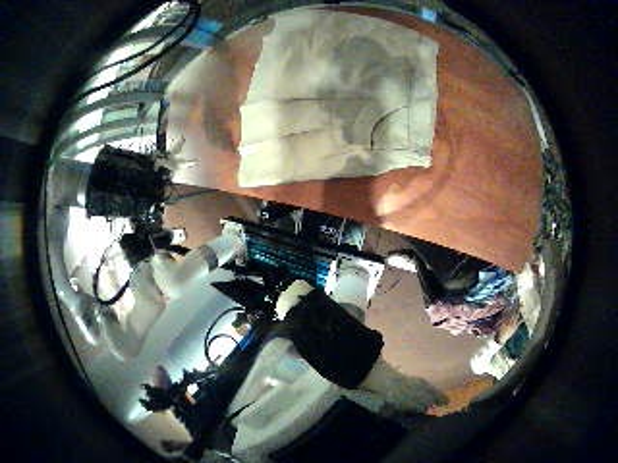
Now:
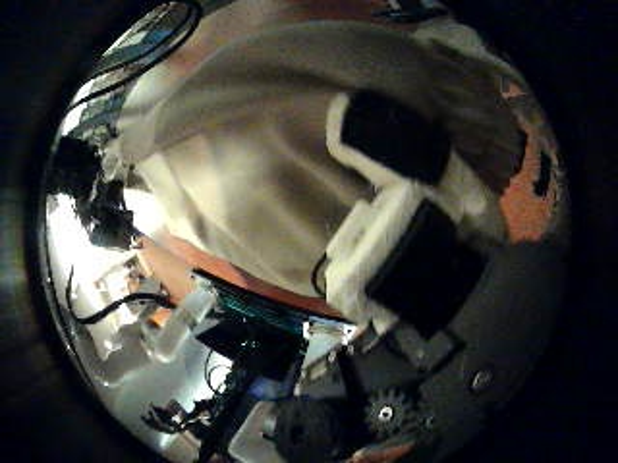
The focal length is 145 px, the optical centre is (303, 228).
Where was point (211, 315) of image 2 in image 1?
[232, 267]
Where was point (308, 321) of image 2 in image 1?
[336, 259]
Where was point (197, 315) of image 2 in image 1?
[220, 255]
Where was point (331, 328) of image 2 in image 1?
[359, 268]
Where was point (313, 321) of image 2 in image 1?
[342, 258]
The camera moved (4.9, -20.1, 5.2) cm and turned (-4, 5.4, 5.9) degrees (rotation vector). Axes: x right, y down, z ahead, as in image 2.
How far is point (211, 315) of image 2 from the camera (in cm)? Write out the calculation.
In image 1: (232, 267)
Lens distortion: too large to triangulate
Depth by eye ≈ 47.7 cm
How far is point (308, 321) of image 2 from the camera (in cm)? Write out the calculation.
In image 1: (336, 259)
Lens distortion: too large to triangulate
Depth by eye ≈ 35.8 cm
